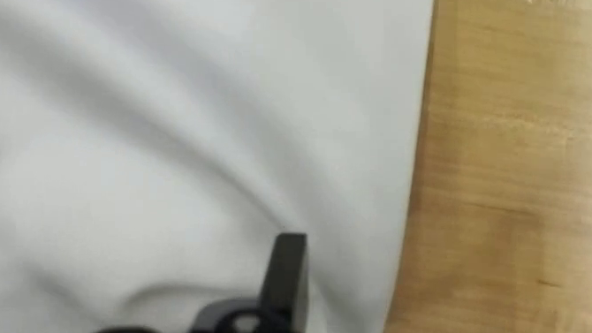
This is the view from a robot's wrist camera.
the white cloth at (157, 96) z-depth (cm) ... 19.9
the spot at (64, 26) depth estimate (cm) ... 20.1
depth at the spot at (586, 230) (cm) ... 22.2
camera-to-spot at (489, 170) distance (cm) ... 22.8
